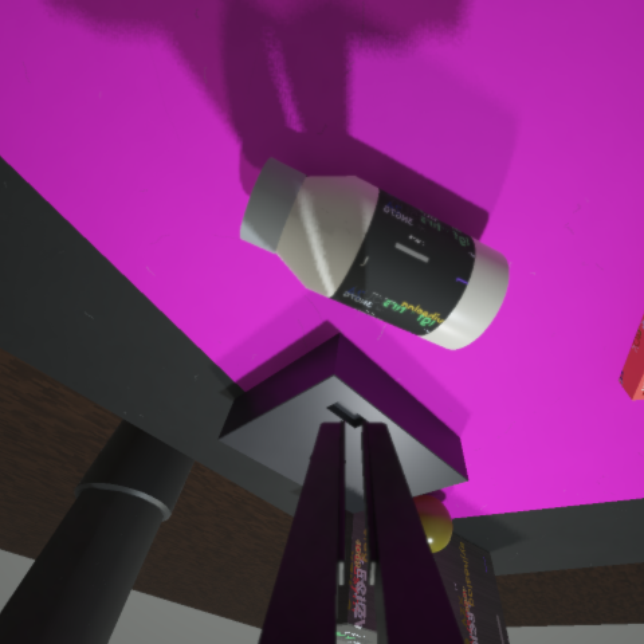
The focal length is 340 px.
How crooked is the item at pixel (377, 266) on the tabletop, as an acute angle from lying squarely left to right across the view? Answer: 23°.
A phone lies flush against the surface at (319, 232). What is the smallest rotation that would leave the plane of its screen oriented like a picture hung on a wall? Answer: 56°.
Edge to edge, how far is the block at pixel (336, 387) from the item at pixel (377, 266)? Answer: 39 mm.
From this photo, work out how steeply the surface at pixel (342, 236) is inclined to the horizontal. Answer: 28°.
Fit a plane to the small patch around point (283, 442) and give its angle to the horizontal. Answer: 0°.
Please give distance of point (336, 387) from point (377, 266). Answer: 79 mm.
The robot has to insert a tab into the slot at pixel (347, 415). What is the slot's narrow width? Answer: 11 mm.
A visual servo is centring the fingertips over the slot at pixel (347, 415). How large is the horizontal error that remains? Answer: 67 mm.
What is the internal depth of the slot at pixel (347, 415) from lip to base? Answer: 5 mm.
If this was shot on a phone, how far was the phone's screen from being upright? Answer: 50°.
